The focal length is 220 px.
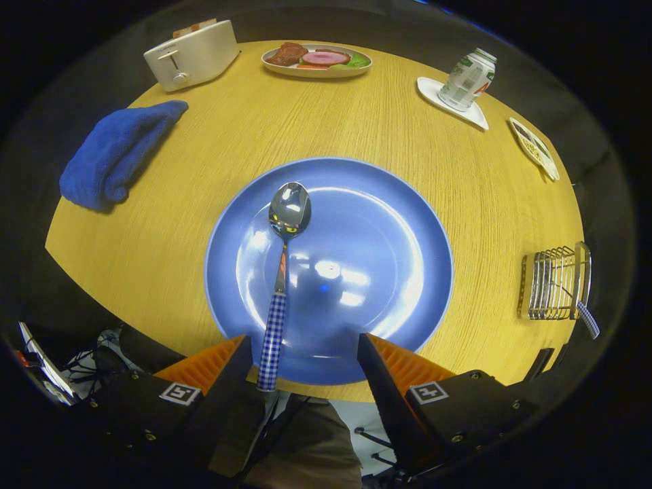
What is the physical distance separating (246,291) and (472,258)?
236 millimetres

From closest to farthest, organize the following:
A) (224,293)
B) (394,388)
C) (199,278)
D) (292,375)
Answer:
(394,388) → (292,375) → (224,293) → (199,278)

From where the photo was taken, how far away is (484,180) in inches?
9.39

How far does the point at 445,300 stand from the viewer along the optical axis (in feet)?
0.546

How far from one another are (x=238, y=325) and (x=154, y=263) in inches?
5.03

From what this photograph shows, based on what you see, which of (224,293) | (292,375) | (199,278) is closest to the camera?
(292,375)

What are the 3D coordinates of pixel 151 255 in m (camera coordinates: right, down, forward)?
(-0.189, 0.012, 0.189)

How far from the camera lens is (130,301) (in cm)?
17.3

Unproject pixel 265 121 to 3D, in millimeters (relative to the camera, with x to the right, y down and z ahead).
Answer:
(-74, -183, 238)

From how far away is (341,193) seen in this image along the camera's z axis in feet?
0.674

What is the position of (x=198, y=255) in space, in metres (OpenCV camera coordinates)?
(-0.124, 0.011, 0.192)

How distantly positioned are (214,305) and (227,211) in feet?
0.287

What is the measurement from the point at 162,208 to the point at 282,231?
0.154 metres

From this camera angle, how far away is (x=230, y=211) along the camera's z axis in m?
0.170

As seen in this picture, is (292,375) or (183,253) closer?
(292,375)

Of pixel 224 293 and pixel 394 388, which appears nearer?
pixel 394 388

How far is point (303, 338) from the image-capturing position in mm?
173

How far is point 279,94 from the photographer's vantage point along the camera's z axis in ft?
0.835

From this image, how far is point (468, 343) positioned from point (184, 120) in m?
0.512

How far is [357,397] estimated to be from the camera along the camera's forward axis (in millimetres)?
165

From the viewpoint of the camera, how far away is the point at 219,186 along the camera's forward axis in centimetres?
21.1

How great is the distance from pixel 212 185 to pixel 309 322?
188mm

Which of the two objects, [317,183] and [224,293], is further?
[317,183]
